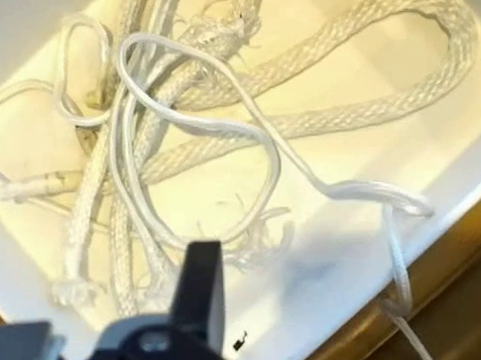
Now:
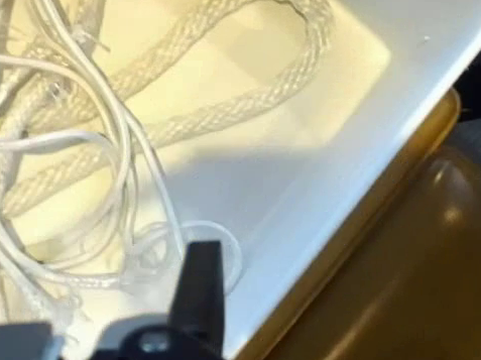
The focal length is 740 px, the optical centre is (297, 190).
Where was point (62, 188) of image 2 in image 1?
[197, 162]
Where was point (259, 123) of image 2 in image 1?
[389, 129]
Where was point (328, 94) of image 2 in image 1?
[461, 110]
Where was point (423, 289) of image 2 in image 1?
out of view
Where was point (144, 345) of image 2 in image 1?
on the gripper
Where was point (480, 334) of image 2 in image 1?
out of view
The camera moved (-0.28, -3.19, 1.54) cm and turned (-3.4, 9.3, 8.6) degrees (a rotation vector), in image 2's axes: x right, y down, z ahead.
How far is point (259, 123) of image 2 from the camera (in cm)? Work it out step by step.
Same point in image 1: (389, 129)
Lens distortion: small
With the camera's turn undone = (389, 129) rotated by (3.4, -9.3, -8.6) degrees = (256, 81)
Shift in y = 81 - 123 = -42 px
Pixels from centre = 81 - 190 = -109 px
Depth = (focal length × move down - pixels from centre × move ahead) / shift = (740 × (-3.19) - (-109) × 1.54) / (-42) = (-2360.6 - (-167.86)) / (-42) = -2192.74 / (-42) = 52.2 cm
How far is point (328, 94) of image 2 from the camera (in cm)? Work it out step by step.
Same point in image 1: (461, 110)
Lens distortion: small
With the camera's turn undone = (461, 110) rotated by (3.4, -9.3, -8.6) degrees = (323, 53)
Shift in y = 53 - 94 = -41 px
Pixels from centre = 53 - 190 = -137 px
Depth = (focal length × move down - pixels from centre × move ahead) / shift = (740 × (-3.19) - (-137) × 1.54) / (-41) = (-2360.6 - (-210.98)) / (-41) = -2149.62 / (-41) = 52.4 cm
